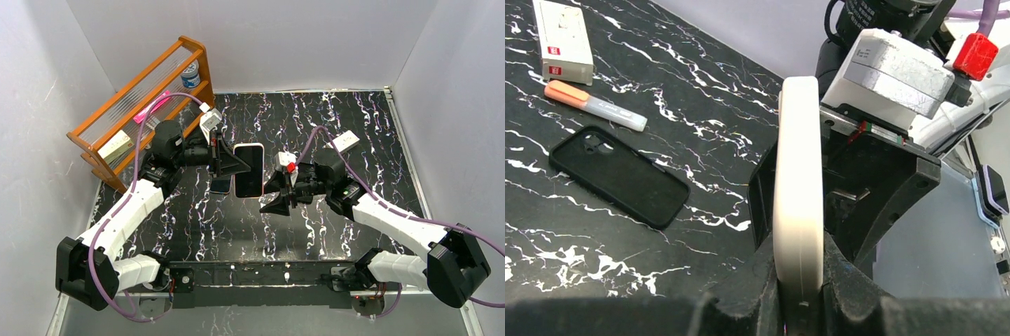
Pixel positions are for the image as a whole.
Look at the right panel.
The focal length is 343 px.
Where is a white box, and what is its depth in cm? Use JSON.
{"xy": [563, 31], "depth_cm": 44.1}
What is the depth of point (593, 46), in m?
0.498
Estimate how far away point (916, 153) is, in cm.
21.3
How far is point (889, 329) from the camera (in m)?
0.034
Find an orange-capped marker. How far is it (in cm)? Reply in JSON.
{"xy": [596, 105], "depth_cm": 43.4}
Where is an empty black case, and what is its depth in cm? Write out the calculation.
Location: (620, 176)
Edges: (564, 140), (679, 211)
Size in the image = sqrt((679 - 564)^2 + (211 - 140)^2) = 135 px
Real size ≈ 15.5 cm
Depth = focal length * real size / size in the image = 343 * 15.5 / 135 = 39.4 cm
